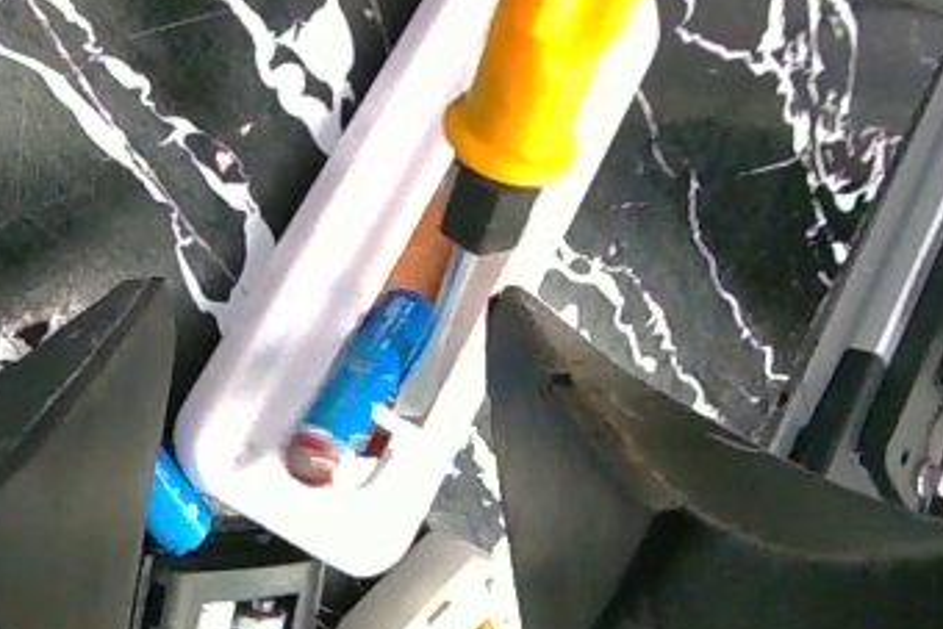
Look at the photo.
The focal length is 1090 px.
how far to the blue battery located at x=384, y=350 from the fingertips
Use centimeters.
3.9 cm.
